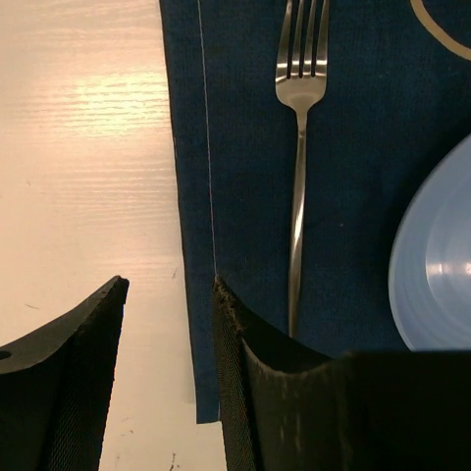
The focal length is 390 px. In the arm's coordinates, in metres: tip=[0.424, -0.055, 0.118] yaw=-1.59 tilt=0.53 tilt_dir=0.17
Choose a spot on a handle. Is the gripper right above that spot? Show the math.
Handle: pixel (301, 147)
Going straight down, the gripper lands at: (190, 207)
Offset right in the image ≈ 0.064 m
Offset up in the image ≈ 0.040 m
Image right, in the arm's axes = (cos(yaw), sin(yaw)) = (cos(-1.59), sin(-1.59)) = (-0.019, -1.000)
Image up, in the arm's axes = (-sin(yaw), cos(yaw)) = (1.000, -0.019)
Move = offset right × image right + offset up × image up = 0.064 × (-0.019, -1.000) + 0.040 × (1.000, -0.019) = (0.039, -0.065) m
Goal = tip + move = (0.424, -0.055) + (0.039, -0.065) = (0.463, -0.120) m
Length of the move = √(0.039² + (-0.065)²) = 0.076 m
Lined up (within 0.02 m)? 0.076 ≥ 0.02, so no
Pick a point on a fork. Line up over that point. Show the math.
Fork: pixel (301, 82)
Going straight down, the gripper lands at: (190, 207)
Offset right in the image ≈ 0.061 m
Offset up in the image ≈ 0.074 m
Image right, in the arm's axes = (cos(yaw), sin(yaw)) = (cos(-1.59), sin(-1.59)) = (-0.019, -1.000)
Image up, in the arm's axes = (-sin(yaw), cos(yaw)) = (1.000, -0.019)
Move = offset right × image right + offset up × image up = 0.061 × (-0.019, -1.000) + 0.074 × (1.000, -0.019) = (0.073, -0.062) m
Goal = tip + move = (0.424, -0.055) + (0.073, -0.062) = (0.497, -0.117) m
Length of the move = √(0.073² + (-0.062)²) = 0.096 m
Lined up already (within 0.02 m)? 0.096 ≥ 0.02, so no
